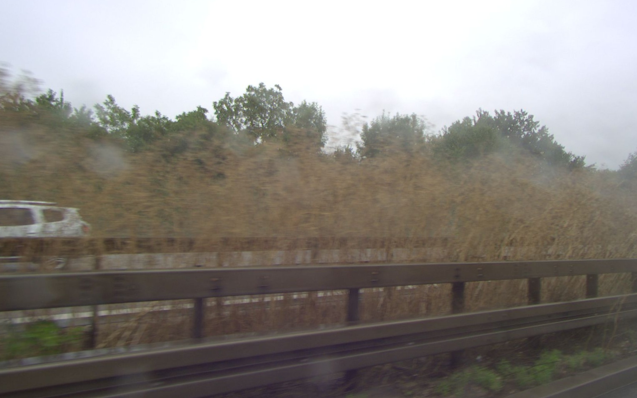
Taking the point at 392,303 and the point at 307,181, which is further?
the point at 392,303

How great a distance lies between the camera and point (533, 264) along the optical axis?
4572 millimetres

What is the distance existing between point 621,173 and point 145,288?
7818 mm

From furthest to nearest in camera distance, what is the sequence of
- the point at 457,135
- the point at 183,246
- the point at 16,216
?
the point at 457,135, the point at 183,246, the point at 16,216

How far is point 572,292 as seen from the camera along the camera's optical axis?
219 inches

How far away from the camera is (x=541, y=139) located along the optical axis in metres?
71.1

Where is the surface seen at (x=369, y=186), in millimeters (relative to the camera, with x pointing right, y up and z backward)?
(519, 120, -4245)

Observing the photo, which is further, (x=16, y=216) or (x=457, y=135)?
(x=457, y=135)

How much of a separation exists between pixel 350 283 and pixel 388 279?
40cm

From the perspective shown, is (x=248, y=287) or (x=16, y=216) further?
(x=16, y=216)

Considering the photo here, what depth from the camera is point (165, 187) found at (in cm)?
348

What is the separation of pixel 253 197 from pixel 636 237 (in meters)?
6.06

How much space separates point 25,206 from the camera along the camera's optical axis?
2944mm

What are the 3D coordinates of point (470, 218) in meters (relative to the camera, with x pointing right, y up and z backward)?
(1.71, -0.21, -4.67)

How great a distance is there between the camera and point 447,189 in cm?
431

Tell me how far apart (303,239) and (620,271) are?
5.57m

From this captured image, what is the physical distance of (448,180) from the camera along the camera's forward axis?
4.58 meters

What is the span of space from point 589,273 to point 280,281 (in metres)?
5.26

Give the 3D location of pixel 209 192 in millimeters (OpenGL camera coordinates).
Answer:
(-919, 53, -3425)

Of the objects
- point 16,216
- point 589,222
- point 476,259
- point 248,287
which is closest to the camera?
point 248,287

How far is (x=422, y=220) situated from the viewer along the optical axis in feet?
13.5

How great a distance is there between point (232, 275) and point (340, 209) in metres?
1.12

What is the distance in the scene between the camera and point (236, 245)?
10.9 ft
